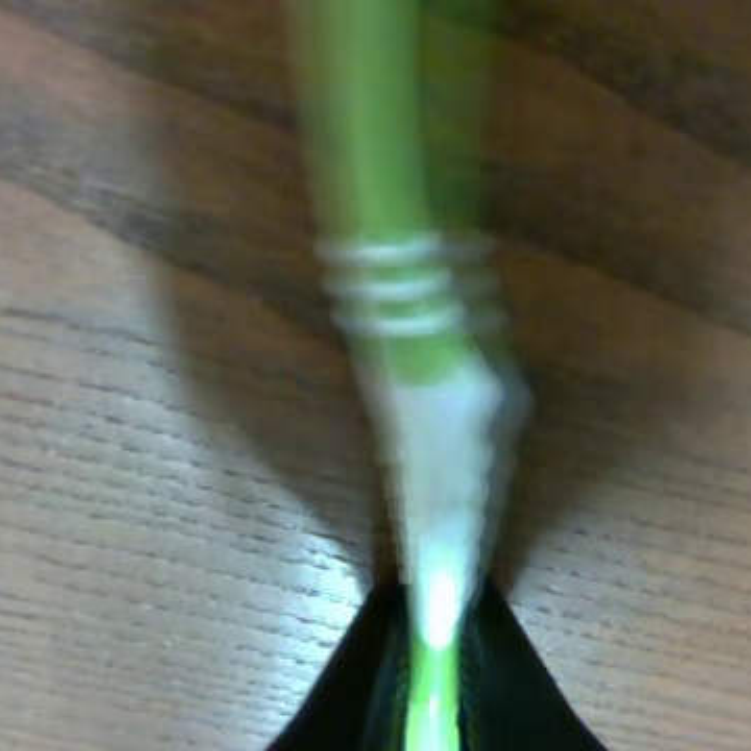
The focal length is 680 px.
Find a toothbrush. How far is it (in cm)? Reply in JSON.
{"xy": [393, 115], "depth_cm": 6.3}
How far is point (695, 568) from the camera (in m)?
0.092
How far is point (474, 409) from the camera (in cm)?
7.8
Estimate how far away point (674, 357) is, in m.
0.077
